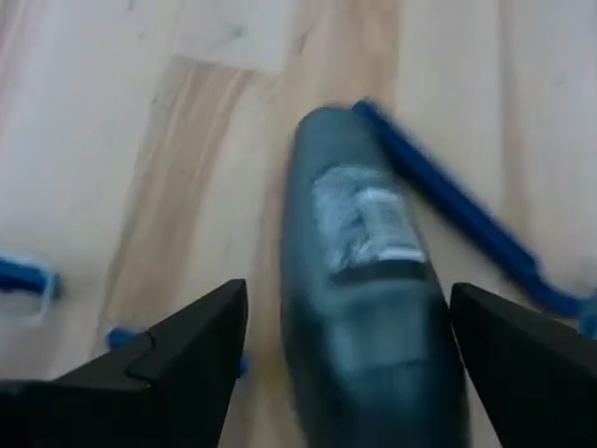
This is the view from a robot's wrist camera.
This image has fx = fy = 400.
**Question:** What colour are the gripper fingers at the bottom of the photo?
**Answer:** Black

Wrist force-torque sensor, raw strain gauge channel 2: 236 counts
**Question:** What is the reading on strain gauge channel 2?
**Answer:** Strain gauge channel 2 reads 236 counts.

**Question:** Who's farther from the camera here, the spot @ (x=494, y=235) or the dark grey tube @ (x=366, y=286)?
**Answer:** The spot @ (x=494, y=235).

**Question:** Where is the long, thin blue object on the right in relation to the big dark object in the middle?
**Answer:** The long, thin blue object is next to the big dark object, on its right side.

**Question:** depth from camera for point (x=62, y=213)
[millimetres]
**Answer:** 131 mm.

**Question:** What is the depth value of point (x=381, y=25) in millimetres?
**Answer:** 164 mm.

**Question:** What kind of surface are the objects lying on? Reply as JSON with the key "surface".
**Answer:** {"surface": "light wood"}

